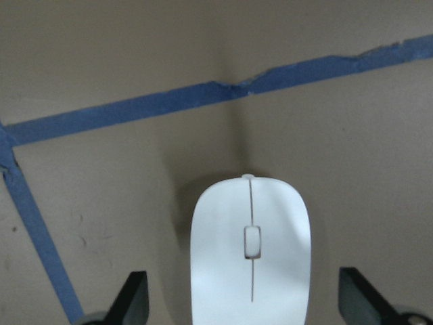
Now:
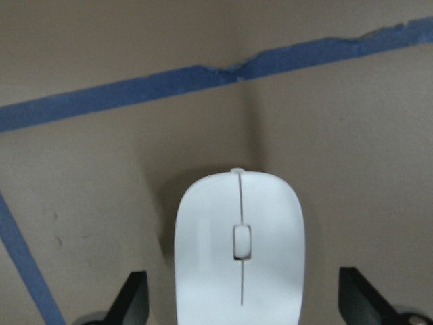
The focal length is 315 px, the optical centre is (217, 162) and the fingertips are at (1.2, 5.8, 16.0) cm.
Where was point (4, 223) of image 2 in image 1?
[34, 224]
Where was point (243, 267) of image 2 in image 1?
[253, 266]
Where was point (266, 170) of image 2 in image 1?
[274, 176]
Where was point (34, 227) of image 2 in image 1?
[62, 229]
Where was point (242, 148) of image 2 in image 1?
[252, 156]
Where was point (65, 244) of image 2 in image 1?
[89, 244]
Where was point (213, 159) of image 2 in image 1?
[226, 166]
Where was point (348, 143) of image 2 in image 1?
[351, 152]
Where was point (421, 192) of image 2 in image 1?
[420, 197]
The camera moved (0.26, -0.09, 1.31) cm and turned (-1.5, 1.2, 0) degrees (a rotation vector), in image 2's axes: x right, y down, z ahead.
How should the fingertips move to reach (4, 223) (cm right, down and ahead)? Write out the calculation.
Match in image 1: (34, 224)
Lens distortion: small
With the camera's turn undone = (34, 224) rotated by (1.5, -1.2, 0) degrees = (26, 216)
Disparity in x = 26 - 4 = 22 px
Pixels from centre = 26 - 217 = -191 px
Depth = (focal length · move right - pixels from centre · move ahead) / disparity = (315 · 0.26 - (-191) · 1.31) / 22 = (81.9 - (-250.21)) / 22 = 332.11 / 22 = 15.1 cm
Right of the camera = (x - centre x) · depth / focal length = (4 - 217) · 15.1 / 315 = -10.2 cm
Down from the camera = (y - centre y) · depth / focal length = (223 - 162) · 15.1 / 315 = 2.9 cm
Offset = (right, down, depth) - fingertips = (-10.2, 2.9, 15.1) - (1.2, 5.8, 16.0) = (-11.4, -2.9, -0.9) cm
Between the fingers? no
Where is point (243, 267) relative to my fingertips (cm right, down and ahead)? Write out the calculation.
Match in image 1: (253, 266)
Lens distortion: small, but there's too little parallax to triangulate reliably
Depth ≈ 13.6 cm
Right of the camera = (x - centre x) · depth / focal length = (243 - 217) · 13.6 / 315 = 1.1 cm
Down from the camera = (y - centre y) · depth / focal length = (267 - 162) · 13.6 / 315 = 4.5 cm
Offset = (right, down, depth) - fingertips = (1.1, 4.5, 13.6) - (1.2, 5.8, 16.0) = (-0.1, -1.3, -2.4) cm
Between the fingers? maybe
